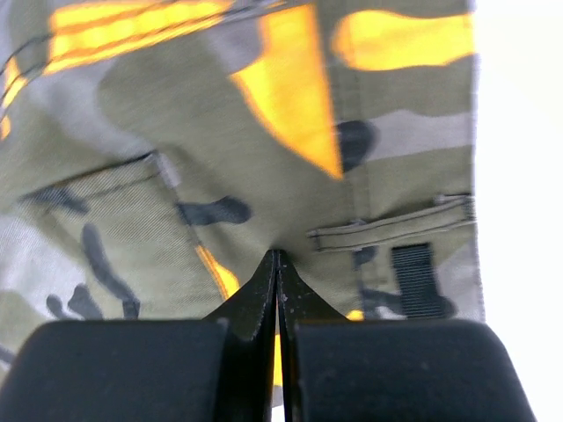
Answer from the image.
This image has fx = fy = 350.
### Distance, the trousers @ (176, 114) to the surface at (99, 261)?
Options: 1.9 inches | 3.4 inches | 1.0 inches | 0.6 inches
3.4 inches

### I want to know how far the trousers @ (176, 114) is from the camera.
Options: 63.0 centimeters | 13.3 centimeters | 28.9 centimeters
13.3 centimeters

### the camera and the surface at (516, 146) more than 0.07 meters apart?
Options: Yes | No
Yes

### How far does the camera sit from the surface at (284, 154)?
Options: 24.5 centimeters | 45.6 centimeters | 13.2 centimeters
13.2 centimeters

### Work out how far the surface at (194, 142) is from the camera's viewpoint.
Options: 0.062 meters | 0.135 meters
0.135 meters

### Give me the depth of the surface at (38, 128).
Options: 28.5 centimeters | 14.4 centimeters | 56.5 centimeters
14.4 centimeters

